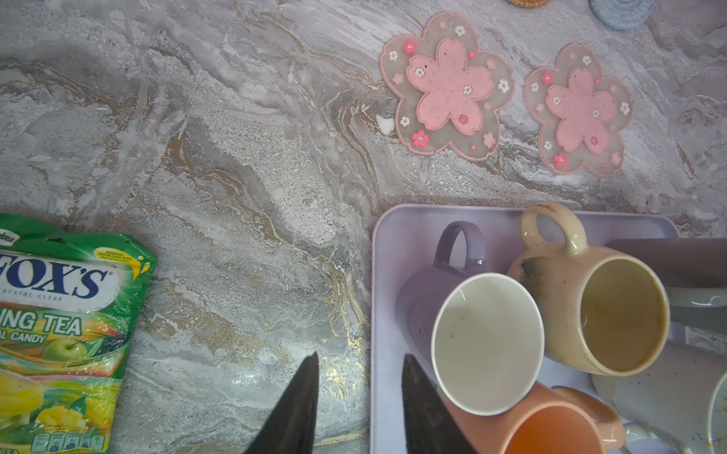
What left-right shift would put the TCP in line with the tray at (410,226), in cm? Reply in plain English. The left/right gap between the gripper fingers and the tray at (410,226) measures 5.2 cm to the right.
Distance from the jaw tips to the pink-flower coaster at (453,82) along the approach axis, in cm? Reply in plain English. The along-axis distance from the fingertips to the pink-flower coaster at (453,82) works out to 24.8 cm.
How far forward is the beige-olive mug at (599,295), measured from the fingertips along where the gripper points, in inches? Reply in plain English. The approach-axis offset between the TCP and the beige-olive mug at (599,295) is 4.5 in.
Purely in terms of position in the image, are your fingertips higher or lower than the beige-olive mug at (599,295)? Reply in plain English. The fingertips are lower in the image.
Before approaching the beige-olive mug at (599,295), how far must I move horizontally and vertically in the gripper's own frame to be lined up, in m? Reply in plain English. The in-plane displacement from the gripper axis to the beige-olive mug at (599,295) amounts to 0.218 m to the right and 0.070 m down.
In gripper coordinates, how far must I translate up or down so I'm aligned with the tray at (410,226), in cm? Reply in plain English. The up/down move of the end effector in its own frame that lines it up with the tray at (410,226) is 3.0 cm down.
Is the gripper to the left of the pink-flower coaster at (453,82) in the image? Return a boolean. true
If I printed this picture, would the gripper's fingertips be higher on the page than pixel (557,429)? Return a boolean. True.
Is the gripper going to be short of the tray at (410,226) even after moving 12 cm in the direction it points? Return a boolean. true
